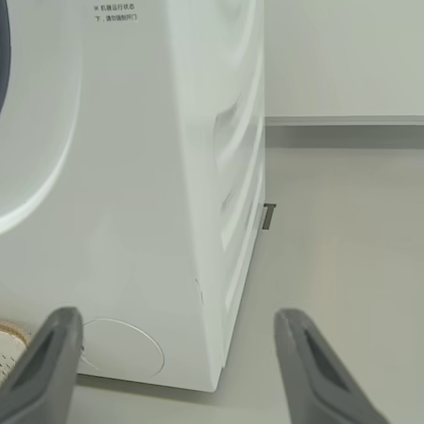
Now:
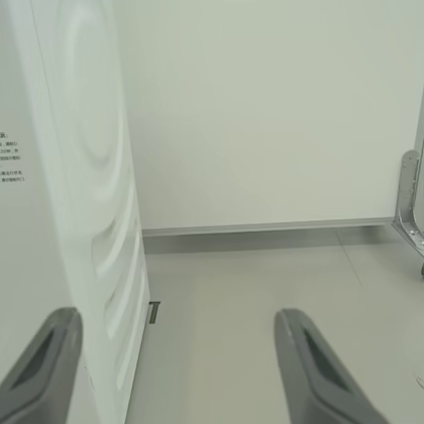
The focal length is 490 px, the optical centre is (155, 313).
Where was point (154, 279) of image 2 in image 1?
[272, 177]
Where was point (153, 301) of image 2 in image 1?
[269, 203]
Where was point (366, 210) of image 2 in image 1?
out of view
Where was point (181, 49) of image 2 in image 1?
out of view
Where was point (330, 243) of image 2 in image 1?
out of view
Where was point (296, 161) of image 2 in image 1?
out of view
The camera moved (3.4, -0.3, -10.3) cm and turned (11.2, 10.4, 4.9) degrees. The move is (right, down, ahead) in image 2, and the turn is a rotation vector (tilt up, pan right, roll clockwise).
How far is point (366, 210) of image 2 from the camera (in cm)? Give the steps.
Same point in image 1: out of view, so can't triangulate
Depth ≈ 110.9 cm
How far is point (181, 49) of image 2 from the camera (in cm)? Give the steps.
Same point in image 1: out of view, so can't triangulate
Depth ≈ 95.7 cm
